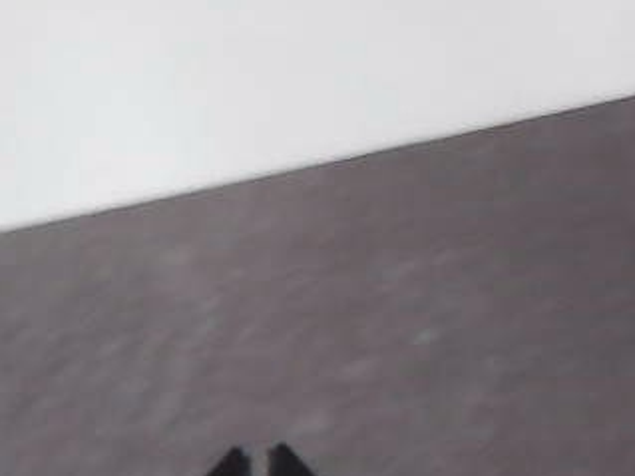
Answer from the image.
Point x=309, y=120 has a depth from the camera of 30 in.
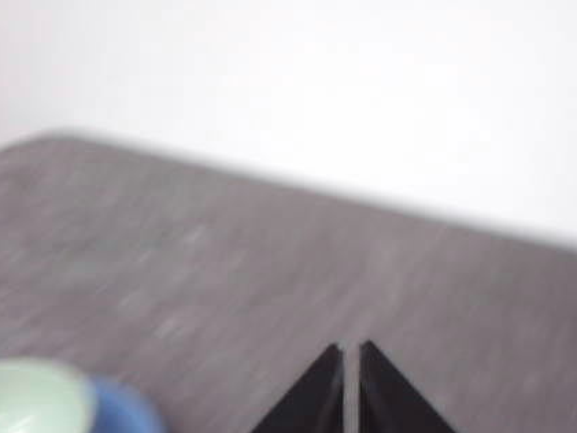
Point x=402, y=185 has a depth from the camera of 32 in.
